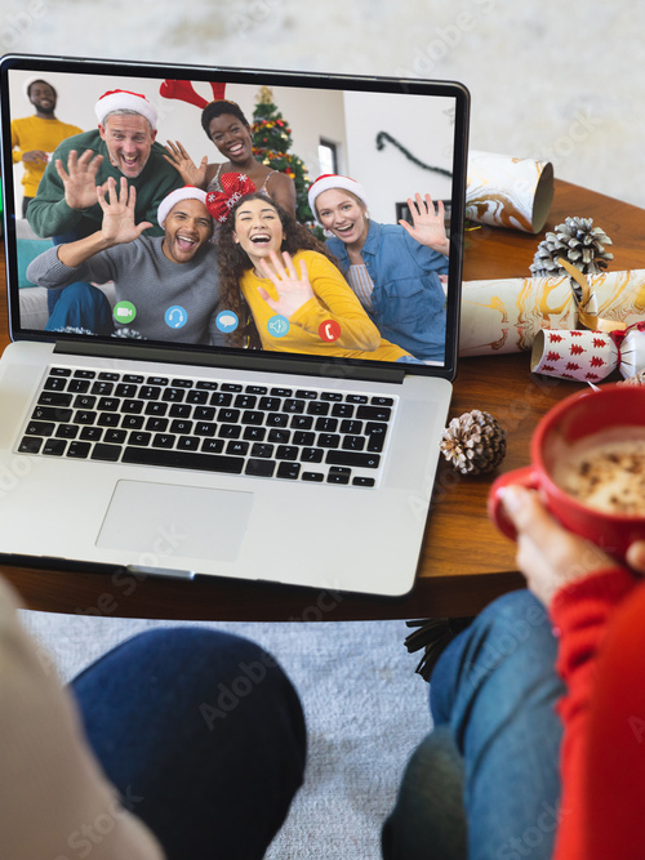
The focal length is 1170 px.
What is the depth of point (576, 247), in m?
1.271
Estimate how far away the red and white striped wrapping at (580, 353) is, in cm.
115.7
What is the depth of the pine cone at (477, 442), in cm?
107.2
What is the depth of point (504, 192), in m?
1.318
